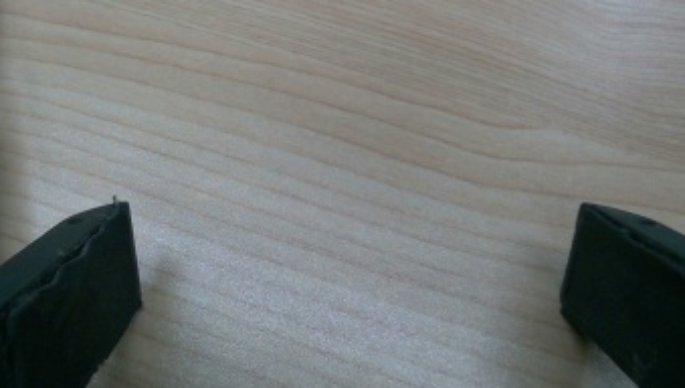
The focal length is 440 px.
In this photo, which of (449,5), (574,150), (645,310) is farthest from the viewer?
(449,5)

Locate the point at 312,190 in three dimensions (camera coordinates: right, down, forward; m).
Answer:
(-0.008, -0.001, 0.108)

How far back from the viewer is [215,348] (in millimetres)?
90

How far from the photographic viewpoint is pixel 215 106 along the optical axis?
4.61 inches

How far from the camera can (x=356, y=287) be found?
3.84 inches

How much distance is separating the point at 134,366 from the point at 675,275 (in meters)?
0.095

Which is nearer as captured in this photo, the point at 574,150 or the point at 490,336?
the point at 490,336

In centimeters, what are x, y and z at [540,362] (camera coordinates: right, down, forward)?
(4.1, 3.5, 9.4)

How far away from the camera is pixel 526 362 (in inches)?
3.68

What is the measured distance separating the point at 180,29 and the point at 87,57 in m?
0.028

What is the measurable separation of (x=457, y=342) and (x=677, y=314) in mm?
40

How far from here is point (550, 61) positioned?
0.131 metres

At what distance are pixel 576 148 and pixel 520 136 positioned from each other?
0.047ft

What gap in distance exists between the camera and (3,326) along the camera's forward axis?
50mm

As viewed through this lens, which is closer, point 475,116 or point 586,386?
point 586,386

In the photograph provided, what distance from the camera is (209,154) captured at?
4.33 inches

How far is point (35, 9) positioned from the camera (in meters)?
0.130

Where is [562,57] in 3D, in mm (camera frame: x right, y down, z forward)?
(64, -40, 132)

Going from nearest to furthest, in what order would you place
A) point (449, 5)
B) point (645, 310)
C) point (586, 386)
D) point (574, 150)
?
point (645, 310), point (586, 386), point (574, 150), point (449, 5)

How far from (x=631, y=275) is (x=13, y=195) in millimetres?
130

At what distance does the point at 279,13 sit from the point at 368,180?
63 millimetres

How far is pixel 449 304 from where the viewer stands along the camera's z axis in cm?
9.8

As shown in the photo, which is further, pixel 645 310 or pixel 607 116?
pixel 607 116
